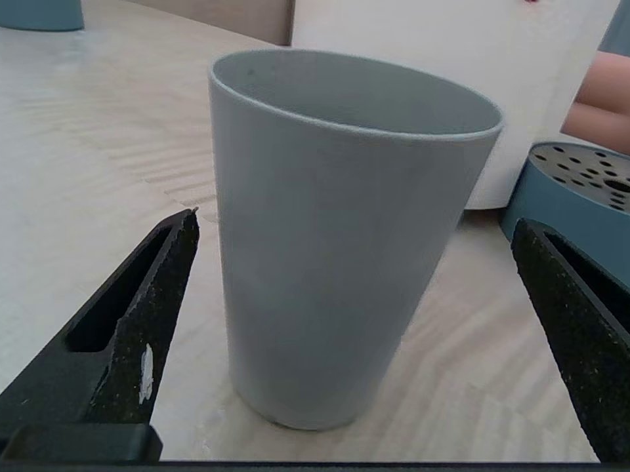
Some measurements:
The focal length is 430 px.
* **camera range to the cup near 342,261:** 10.4 centimeters.
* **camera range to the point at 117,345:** 7.6 centimeters.
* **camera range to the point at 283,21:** 150.1 centimeters.
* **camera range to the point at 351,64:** 14.4 centimeters.
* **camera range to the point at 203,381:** 16.2 centimeters.
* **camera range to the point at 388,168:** 8.9 centimeters.
